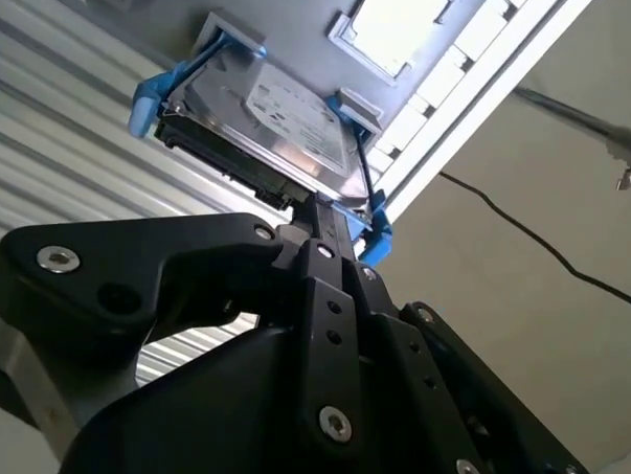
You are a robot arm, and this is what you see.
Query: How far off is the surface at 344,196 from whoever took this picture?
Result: ~17.6 cm
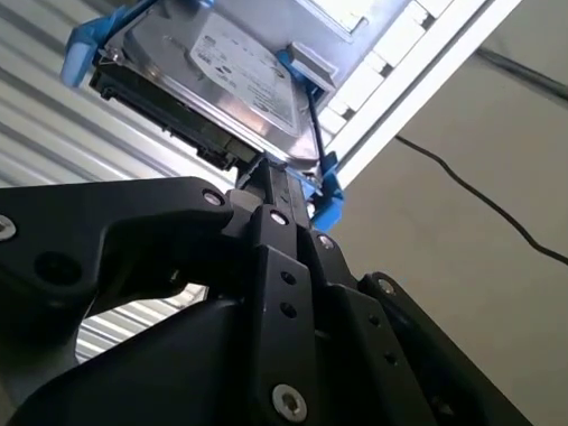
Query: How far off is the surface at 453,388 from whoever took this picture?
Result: ~9.4 cm
